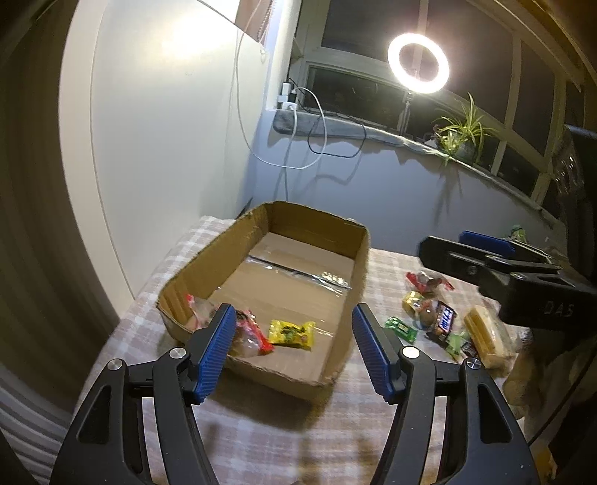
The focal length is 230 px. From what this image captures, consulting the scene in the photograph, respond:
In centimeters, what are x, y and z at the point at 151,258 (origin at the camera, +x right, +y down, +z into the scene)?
(-20.4, 1.6, 28.1)

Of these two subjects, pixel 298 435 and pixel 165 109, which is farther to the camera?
pixel 165 109

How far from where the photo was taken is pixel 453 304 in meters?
0.318

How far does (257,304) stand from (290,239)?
0.151 meters

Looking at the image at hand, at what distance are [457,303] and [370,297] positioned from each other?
18.0 centimetres

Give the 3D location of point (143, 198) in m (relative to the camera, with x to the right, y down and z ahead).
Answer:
(-0.189, -0.061, 0.238)

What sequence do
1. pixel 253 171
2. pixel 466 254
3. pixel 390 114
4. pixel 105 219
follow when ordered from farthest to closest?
pixel 390 114 > pixel 253 171 > pixel 105 219 > pixel 466 254

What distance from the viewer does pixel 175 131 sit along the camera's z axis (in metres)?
0.262

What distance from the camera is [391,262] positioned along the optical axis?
0.389m

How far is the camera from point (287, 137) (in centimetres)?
69.2

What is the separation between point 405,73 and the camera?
0.622 meters

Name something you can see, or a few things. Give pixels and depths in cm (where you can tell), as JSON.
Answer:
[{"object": "potted plant", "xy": [459, 134], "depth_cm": 59.0}, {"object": "green packet", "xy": [401, 328], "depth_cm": 26.0}, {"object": "table", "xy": [261, 429], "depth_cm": 14.8}, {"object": "ring light", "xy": [418, 63]}, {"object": "yellow wafer pack", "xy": [487, 338]}, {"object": "open cardboard box", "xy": [358, 269]}]

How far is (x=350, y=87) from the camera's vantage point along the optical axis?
3.841 ft

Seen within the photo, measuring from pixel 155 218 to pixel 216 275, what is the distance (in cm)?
12.4

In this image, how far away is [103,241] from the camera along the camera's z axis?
173 millimetres

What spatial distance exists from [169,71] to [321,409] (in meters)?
0.415

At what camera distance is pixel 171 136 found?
257mm

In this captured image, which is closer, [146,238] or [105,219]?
[105,219]
